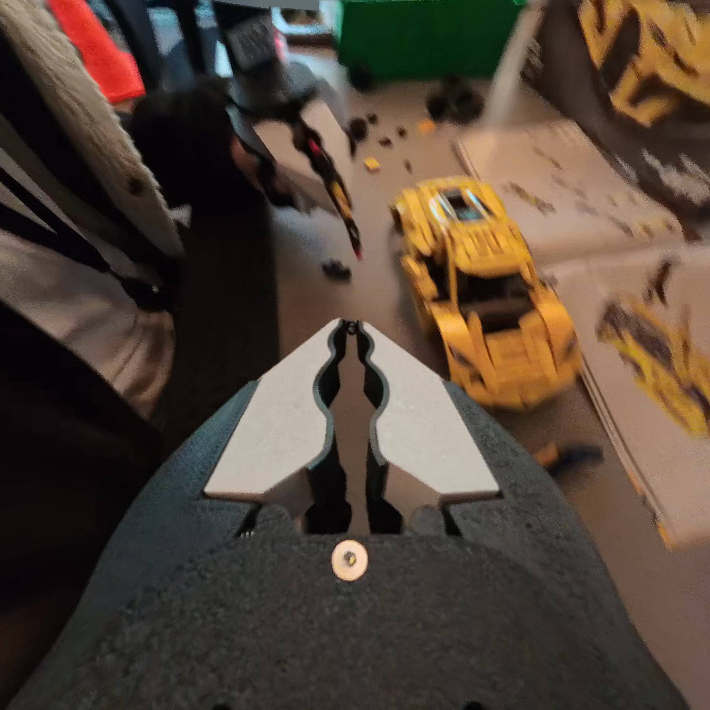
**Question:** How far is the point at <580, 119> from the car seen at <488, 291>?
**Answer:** 15.9 in

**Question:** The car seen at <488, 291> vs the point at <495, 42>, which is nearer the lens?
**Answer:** The car seen at <488, 291>

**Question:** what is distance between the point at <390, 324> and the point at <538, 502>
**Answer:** 10.6 in

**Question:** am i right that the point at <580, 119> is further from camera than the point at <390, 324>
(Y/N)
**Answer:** Y

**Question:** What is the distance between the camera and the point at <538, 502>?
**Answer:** 2.4 in

